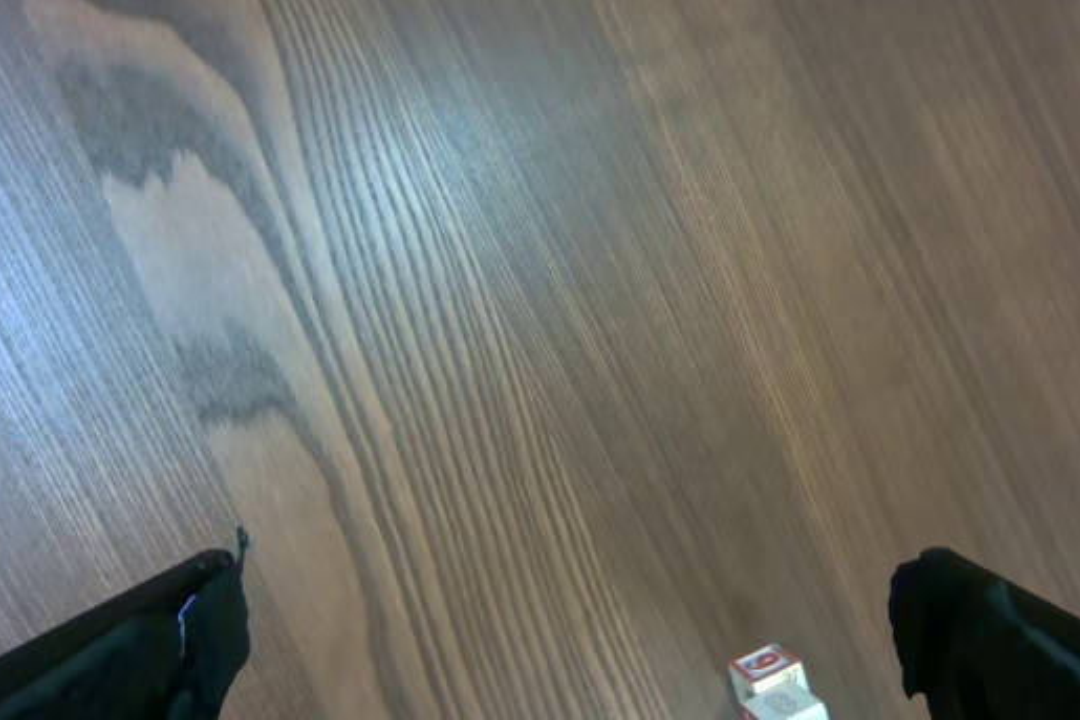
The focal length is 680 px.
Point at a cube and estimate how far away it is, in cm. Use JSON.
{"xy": [770, 668], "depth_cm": 35.2}
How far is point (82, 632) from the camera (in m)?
0.07
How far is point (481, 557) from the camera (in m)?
0.34
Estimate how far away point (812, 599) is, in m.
0.39
